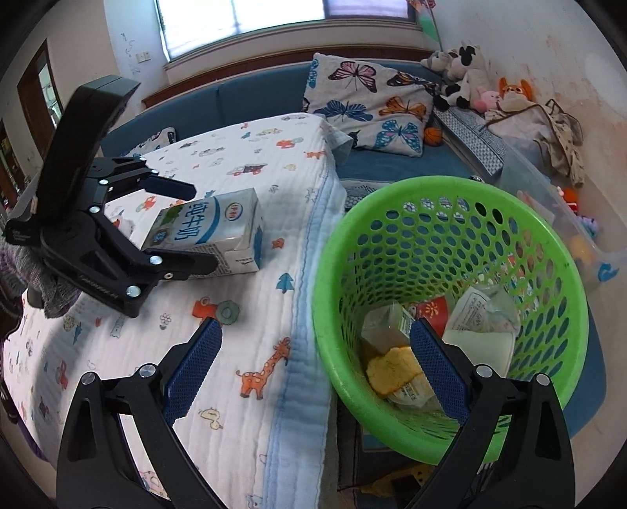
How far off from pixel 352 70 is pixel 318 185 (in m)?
0.932

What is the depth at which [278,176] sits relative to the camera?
0.942ft

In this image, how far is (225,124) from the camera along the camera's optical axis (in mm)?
1098

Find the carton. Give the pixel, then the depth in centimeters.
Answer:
[207,231], 17.3 centimeters

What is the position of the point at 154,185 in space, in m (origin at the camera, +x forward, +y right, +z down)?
(0.178, -0.146, -0.061)

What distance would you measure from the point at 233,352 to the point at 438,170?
904 millimetres

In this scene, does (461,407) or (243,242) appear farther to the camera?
(243,242)

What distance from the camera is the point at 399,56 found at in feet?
3.290

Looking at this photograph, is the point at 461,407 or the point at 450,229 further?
the point at 450,229

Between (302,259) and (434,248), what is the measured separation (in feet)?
0.644

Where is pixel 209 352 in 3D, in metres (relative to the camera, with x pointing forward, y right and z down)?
(0.093, -0.047, 0.044)

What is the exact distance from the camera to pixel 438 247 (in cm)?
29.3

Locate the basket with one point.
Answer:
(341, 274)

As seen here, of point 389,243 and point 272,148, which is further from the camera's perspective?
point 272,148

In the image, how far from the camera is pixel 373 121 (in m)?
0.880

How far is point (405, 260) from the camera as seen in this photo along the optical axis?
308mm

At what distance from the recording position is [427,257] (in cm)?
30.8

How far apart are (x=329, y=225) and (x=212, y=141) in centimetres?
35.7

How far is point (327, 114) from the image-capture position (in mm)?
933
